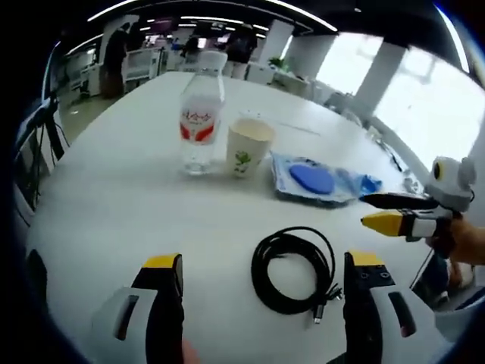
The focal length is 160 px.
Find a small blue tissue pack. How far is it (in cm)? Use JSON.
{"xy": [305, 180], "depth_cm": 29.7}
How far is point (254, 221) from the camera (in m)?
0.217
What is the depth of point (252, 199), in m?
0.242
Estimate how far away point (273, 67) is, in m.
2.671
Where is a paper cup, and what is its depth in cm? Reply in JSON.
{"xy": [250, 138], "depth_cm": 20.2}
